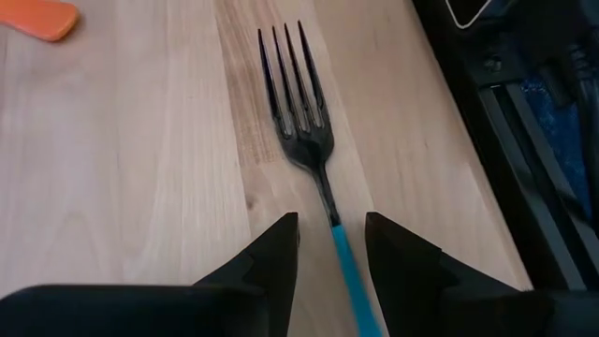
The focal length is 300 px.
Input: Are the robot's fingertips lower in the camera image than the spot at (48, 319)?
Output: no
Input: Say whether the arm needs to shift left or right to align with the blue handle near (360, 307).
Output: right
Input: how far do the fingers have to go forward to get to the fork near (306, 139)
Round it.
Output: around 2cm
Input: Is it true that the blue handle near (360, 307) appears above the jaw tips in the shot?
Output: no
